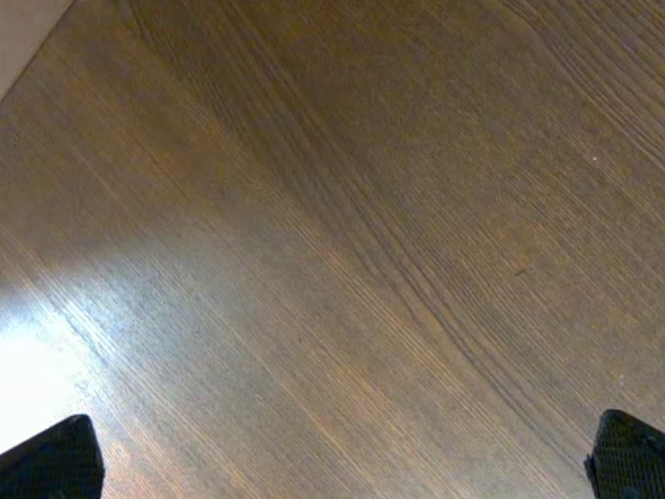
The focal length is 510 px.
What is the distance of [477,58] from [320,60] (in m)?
0.10

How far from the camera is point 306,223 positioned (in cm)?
34.9

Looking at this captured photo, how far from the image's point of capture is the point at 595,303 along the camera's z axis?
30.4 cm

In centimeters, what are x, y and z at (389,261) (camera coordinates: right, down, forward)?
(3.8, 0.8, 33.6)

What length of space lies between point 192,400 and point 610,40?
367 mm

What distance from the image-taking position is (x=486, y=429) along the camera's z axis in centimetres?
32.5

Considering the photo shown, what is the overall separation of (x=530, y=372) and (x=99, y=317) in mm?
316

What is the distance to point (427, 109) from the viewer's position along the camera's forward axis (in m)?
0.33

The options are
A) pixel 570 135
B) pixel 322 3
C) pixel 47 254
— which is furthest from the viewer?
pixel 47 254

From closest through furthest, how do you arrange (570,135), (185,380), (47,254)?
(570,135) < (185,380) < (47,254)

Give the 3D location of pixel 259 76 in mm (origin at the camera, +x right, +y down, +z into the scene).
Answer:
(-50, -119, 353)

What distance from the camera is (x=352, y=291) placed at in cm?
34.4

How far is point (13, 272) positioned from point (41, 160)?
93mm

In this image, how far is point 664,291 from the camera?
294 mm

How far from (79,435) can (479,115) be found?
0.950 ft

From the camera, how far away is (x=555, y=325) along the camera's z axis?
1.020 ft

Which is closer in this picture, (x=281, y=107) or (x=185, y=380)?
(x=281, y=107)

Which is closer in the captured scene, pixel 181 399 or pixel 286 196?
pixel 286 196

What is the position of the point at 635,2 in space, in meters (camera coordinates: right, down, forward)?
(0.177, -0.144, 0.291)

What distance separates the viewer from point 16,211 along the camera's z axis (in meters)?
0.41

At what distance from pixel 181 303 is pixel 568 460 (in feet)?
0.93

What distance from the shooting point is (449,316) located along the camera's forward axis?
328mm
